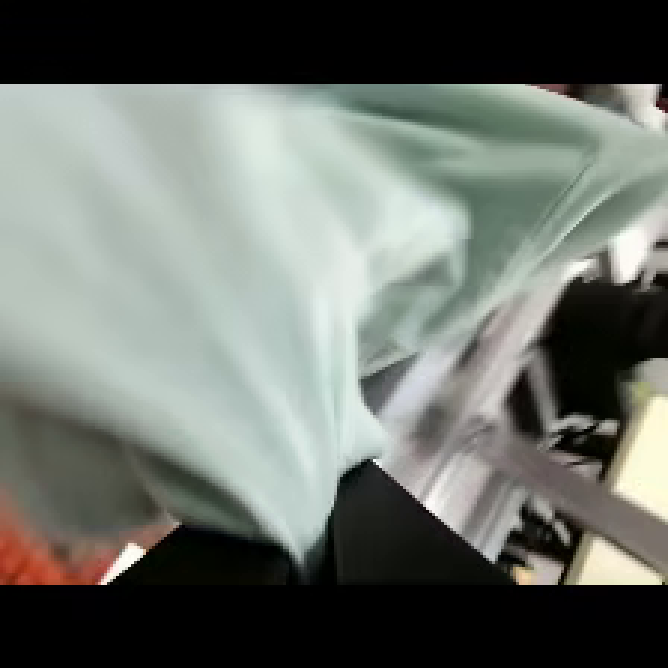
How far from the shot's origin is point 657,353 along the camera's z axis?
2.127 ft

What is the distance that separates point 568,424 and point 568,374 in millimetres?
75

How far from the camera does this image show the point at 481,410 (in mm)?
627

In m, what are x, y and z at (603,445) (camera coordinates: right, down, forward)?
(0.374, 0.128, 0.915)

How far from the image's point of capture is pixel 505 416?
0.663 meters

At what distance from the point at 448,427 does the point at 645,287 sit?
23.7 centimetres

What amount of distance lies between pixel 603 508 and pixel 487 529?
0.472 ft

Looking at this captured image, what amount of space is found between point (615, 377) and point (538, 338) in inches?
3.38

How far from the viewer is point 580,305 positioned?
68.4 cm

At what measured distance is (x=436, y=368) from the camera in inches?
22.47

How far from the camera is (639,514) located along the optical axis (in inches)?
20.78

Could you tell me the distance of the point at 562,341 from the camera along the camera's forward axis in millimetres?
700

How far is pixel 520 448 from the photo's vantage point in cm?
60.8

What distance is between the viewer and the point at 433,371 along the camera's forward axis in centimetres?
56.8

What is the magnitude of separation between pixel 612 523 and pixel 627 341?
7.83 inches

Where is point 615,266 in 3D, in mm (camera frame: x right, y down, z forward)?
(331, -86, 779)

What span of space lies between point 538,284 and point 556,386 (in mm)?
109

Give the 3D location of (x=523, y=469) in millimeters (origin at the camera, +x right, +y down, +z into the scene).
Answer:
(177, 104, 597)
